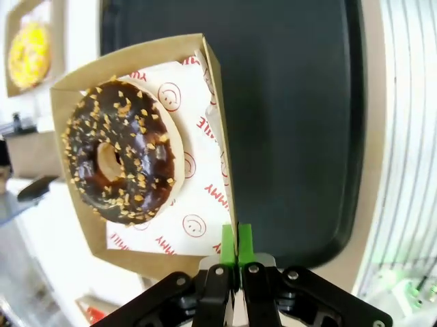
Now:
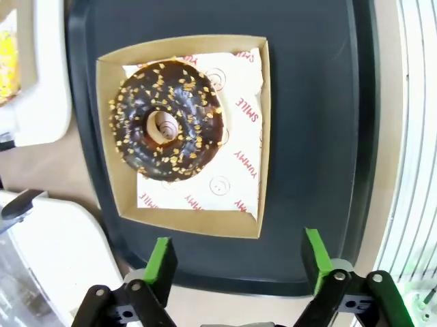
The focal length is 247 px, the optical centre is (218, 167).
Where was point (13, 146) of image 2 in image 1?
[35, 131]
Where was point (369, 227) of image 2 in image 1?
[361, 204]
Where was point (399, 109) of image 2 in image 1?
[383, 103]
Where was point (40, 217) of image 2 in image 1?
[55, 202]
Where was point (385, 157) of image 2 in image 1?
[372, 142]
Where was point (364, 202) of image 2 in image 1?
[355, 181]
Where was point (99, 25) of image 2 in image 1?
[129, 25]
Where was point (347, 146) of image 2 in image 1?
[340, 133]
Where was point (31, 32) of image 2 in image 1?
[60, 26]
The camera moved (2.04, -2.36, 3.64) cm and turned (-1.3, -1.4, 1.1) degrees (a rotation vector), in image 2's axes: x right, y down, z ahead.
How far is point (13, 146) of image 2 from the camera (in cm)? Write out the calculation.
Same point in image 1: (35, 131)
Lens distortion: too large to triangulate
Estimated depth ≈ 24.5 cm
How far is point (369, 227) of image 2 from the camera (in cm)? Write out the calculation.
Same point in image 1: (361, 204)
Lens distortion: too large to triangulate
Estimated depth ≈ 19.5 cm
